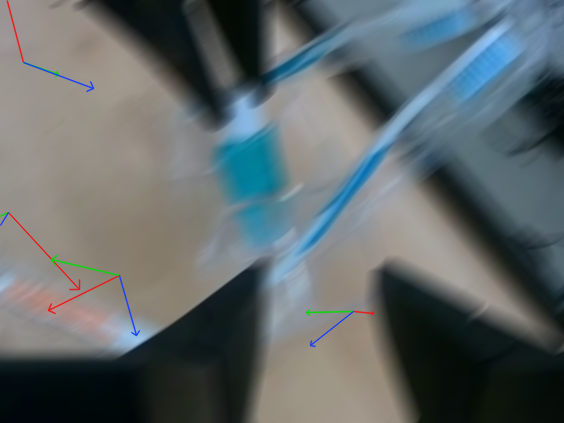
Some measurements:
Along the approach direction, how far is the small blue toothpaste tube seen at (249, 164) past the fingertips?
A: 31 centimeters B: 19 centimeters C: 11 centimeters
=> C
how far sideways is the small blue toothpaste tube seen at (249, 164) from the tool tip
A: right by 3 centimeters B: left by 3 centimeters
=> B
